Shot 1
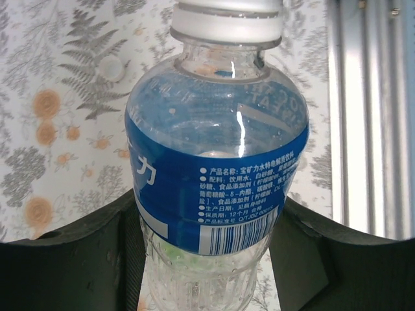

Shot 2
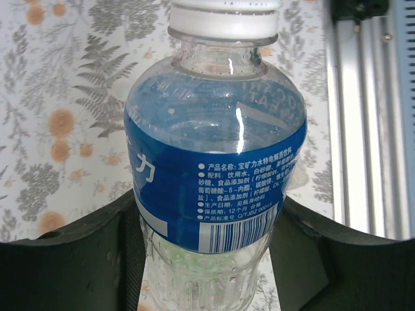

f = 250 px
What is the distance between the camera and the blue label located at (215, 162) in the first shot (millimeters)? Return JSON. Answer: {"estimate_mm": 65}
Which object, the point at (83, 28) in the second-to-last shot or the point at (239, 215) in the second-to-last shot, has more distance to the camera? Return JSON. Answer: {"estimate": "point at (83, 28) in the second-to-last shot"}
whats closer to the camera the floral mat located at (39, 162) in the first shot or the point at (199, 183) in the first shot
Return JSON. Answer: {"estimate": "point at (199, 183) in the first shot"}
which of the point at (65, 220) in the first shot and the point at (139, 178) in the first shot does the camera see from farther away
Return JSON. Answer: {"estimate": "point at (65, 220) in the first shot"}
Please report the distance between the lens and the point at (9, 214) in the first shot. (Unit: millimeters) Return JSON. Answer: {"estimate_mm": 341}
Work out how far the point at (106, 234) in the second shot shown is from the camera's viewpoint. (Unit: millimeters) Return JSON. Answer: {"estimate_mm": 85}
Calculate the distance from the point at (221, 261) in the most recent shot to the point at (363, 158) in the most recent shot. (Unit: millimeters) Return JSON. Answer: {"estimate_mm": 303}
